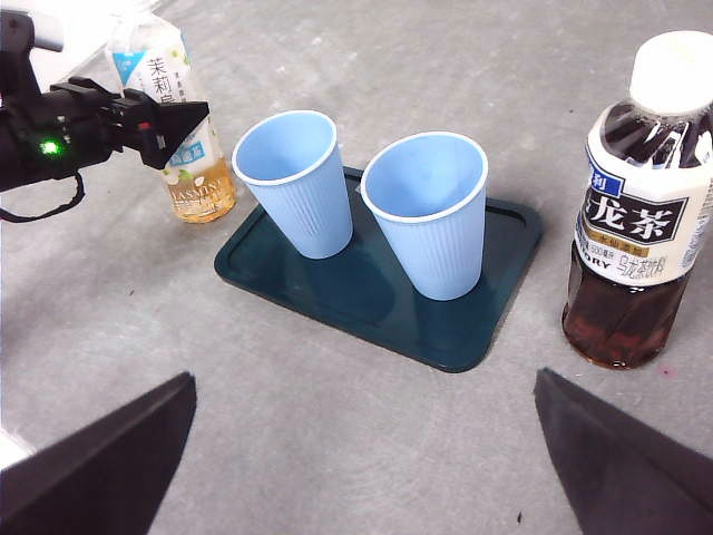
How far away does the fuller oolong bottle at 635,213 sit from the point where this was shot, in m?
Its depth is about 0.22 m.
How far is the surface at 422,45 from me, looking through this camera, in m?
Estimated at 0.63 m.
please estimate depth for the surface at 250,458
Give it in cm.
Maybe 36 cm.
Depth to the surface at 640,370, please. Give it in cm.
About 33 cm.
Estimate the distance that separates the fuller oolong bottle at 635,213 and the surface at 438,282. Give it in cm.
It's about 17 cm.
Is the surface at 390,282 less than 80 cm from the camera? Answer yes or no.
Yes.
